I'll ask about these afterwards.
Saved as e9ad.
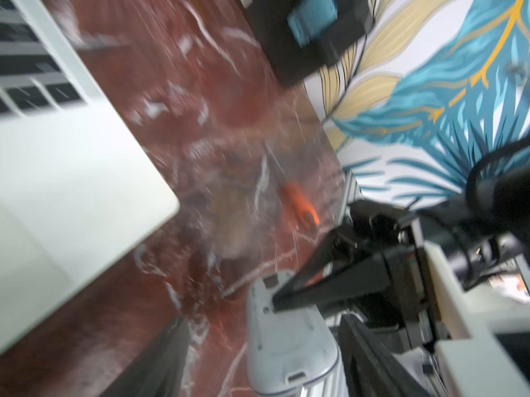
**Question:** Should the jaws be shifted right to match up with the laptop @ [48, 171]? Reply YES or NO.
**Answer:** NO

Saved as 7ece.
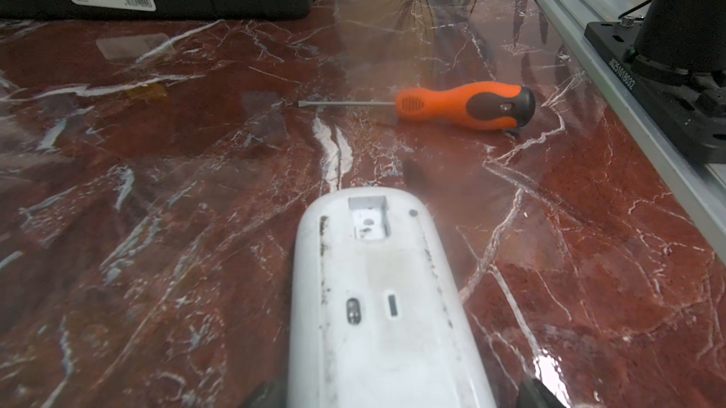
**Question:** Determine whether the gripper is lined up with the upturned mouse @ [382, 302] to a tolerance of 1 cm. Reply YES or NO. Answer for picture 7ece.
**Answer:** NO

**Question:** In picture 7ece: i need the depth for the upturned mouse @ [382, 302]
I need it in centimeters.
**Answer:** Roughly 9.8 cm from the viewpoint.

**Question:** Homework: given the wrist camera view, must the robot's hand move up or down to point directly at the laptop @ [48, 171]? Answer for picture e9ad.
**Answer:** Shift up.

